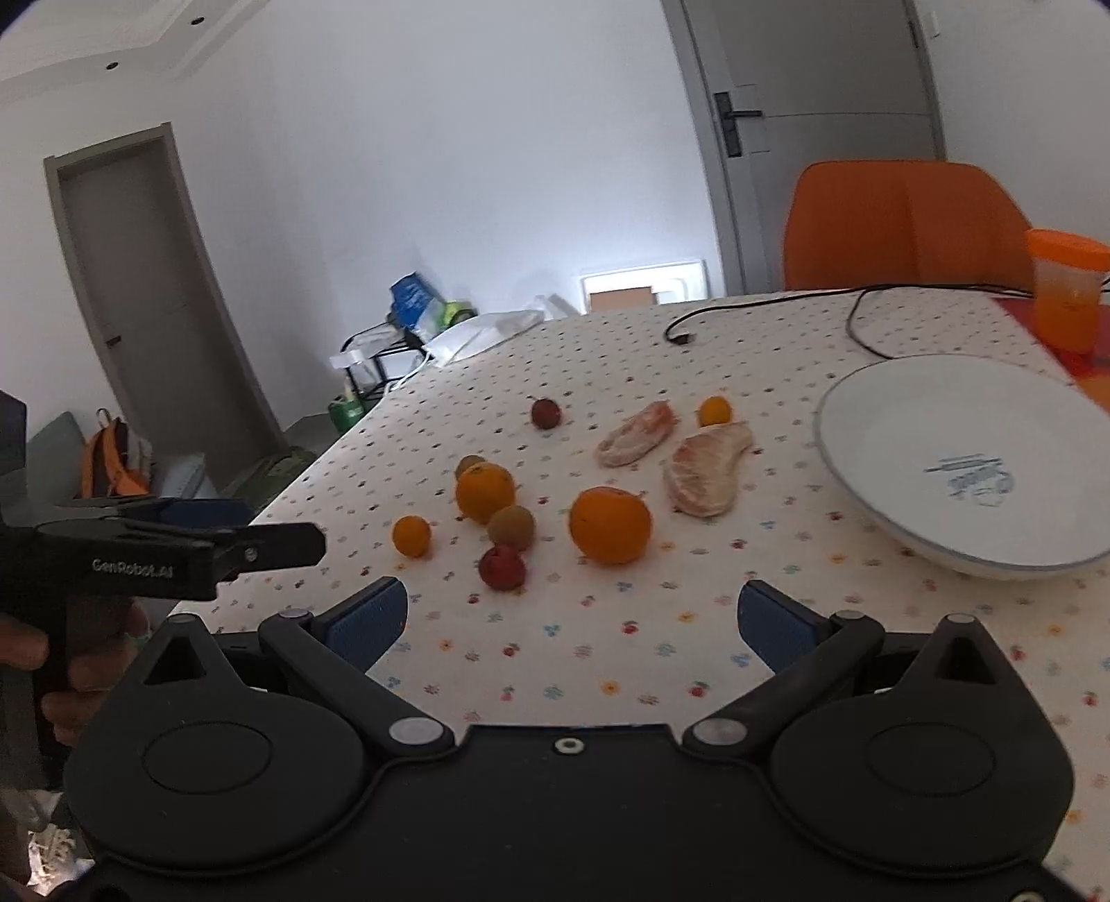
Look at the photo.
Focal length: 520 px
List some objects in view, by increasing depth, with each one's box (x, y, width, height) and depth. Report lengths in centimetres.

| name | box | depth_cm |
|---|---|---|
| orange fruit | [569, 486, 83, 79] | 25.0 |
| small brown fruit | [488, 505, 48, 47] | 28.5 |
| peeled pomelo segment | [664, 423, 89, 95] | 28.5 |
| orange fruit | [392, 516, 40, 43] | 30.4 |
| orange fruit | [456, 462, 59, 63] | 31.1 |
| peeled pomelo segment | [595, 402, 81, 66] | 34.0 |
| orange fruit | [698, 395, 35, 32] | 34.2 |
| small brown fruit | [531, 399, 31, 31] | 41.0 |
| white plastic bag | [425, 310, 120, 57] | 62.9 |
| orange chair | [784, 161, 250, 130] | 66.5 |

